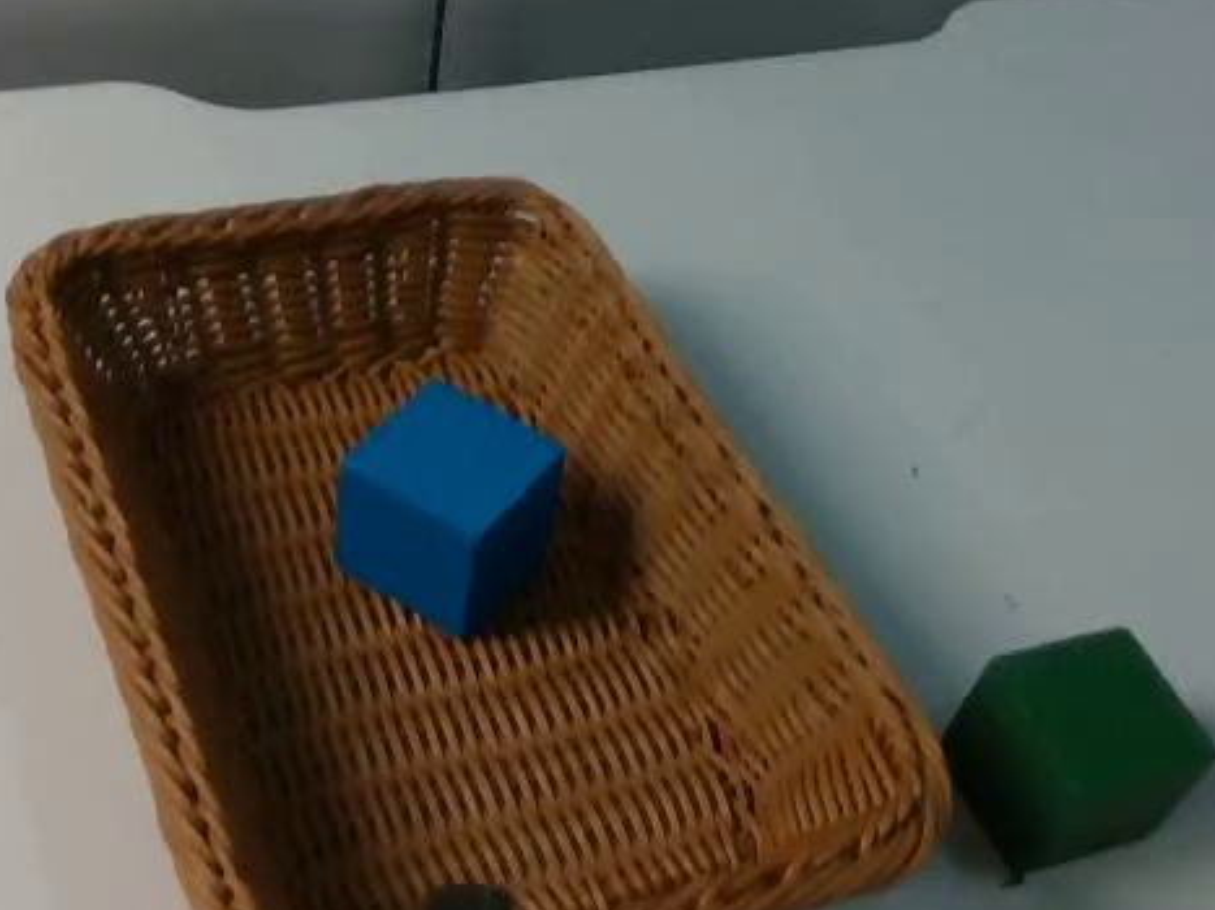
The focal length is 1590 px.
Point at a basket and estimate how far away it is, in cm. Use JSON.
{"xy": [149, 591], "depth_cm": 44.5}
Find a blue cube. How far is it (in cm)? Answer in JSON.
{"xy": [451, 508], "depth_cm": 47.2}
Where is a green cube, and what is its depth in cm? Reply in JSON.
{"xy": [1078, 752], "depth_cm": 45.8}
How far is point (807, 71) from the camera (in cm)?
77.2
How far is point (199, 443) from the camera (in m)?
0.552
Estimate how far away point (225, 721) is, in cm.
47.2
